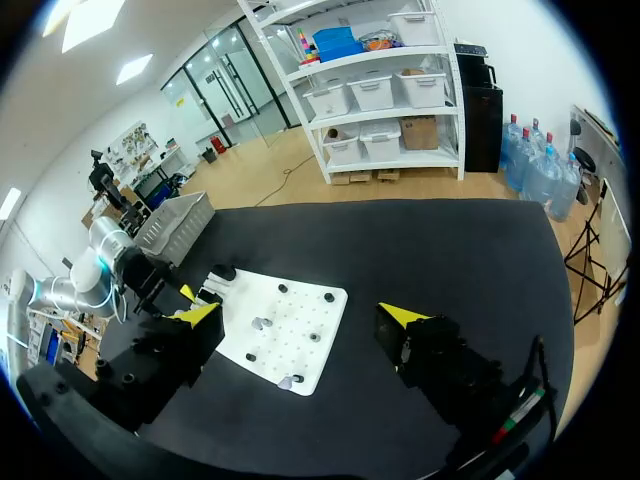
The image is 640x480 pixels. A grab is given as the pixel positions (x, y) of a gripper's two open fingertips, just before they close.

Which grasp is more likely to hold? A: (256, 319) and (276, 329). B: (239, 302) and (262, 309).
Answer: A

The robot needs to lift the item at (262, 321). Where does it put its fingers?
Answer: [[262, 313], [267, 338]]

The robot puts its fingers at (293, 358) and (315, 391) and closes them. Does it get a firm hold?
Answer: No

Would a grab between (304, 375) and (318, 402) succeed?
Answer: No

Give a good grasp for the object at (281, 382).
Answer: [[287, 369], [298, 396]]

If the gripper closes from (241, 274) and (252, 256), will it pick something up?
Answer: No

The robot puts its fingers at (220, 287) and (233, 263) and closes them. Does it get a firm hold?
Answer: Yes

